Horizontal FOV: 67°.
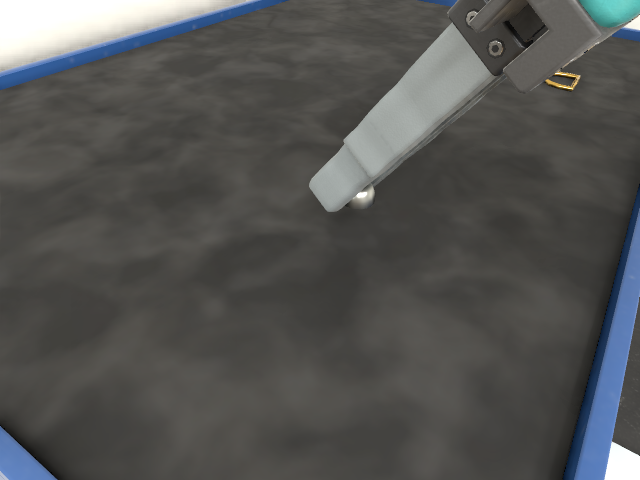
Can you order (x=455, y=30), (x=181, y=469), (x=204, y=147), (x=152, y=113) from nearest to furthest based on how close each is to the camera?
(x=455, y=30) < (x=181, y=469) < (x=204, y=147) < (x=152, y=113)

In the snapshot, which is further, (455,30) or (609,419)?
(609,419)

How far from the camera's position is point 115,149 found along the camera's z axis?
315mm

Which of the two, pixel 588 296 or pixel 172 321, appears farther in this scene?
pixel 588 296

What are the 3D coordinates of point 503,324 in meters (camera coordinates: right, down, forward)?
(0.080, 0.037, 0.210)

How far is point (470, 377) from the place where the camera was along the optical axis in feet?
0.618

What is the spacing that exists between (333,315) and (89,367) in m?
0.099

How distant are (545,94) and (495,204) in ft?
0.633

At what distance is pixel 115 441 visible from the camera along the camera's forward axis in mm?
163

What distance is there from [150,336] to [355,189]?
0.103 meters

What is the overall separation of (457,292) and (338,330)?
6.1cm

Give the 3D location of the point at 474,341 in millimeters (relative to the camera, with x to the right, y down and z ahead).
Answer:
(65, 43, 202)

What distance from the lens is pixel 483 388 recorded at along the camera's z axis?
18.5 cm

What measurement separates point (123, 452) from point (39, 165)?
0.209m

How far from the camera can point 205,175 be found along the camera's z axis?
11.61 inches

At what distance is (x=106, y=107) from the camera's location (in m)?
0.363

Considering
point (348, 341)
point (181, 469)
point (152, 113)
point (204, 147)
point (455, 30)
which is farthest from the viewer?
point (152, 113)

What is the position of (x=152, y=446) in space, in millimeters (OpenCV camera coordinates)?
(-56, 69, 162)

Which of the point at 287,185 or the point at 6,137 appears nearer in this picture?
the point at 287,185

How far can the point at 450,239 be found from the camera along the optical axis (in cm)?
25.5

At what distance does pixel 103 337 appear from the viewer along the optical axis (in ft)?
0.646

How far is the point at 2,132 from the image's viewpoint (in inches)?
12.89
